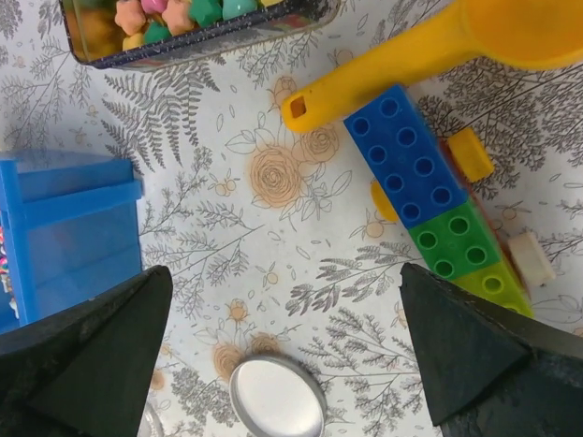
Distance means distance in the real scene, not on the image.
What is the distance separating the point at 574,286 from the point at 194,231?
0.849ft

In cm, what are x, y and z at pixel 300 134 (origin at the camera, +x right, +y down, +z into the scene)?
(0.6, -5.5, 26.8)

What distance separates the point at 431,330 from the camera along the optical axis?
0.385 ft

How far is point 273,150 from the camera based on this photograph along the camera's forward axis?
0.280 meters

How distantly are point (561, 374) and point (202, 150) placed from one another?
27.8cm

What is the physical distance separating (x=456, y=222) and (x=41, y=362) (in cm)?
17.4

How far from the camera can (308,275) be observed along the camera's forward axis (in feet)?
0.955

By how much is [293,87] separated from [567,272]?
192mm

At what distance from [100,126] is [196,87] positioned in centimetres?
11.0

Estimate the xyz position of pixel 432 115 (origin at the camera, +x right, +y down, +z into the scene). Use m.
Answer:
(0.080, -0.058, 0.230)

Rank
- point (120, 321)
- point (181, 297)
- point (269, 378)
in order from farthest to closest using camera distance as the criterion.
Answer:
point (181, 297) → point (269, 378) → point (120, 321)

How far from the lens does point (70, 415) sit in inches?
3.16

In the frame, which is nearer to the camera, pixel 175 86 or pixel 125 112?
pixel 175 86

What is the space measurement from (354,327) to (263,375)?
96mm

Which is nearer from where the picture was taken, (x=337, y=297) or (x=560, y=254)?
(x=560, y=254)

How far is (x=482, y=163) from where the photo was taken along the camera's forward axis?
20.4 cm

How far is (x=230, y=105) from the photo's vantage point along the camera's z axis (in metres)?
0.286

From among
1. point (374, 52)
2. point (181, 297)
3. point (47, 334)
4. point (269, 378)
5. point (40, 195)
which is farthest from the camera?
point (181, 297)

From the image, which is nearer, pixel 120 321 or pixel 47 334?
pixel 47 334

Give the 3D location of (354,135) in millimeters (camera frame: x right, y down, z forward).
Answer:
(31, -41, 200)

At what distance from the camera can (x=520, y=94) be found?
20.9 centimetres

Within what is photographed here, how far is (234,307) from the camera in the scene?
0.329 metres

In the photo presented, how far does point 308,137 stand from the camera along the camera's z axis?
266mm
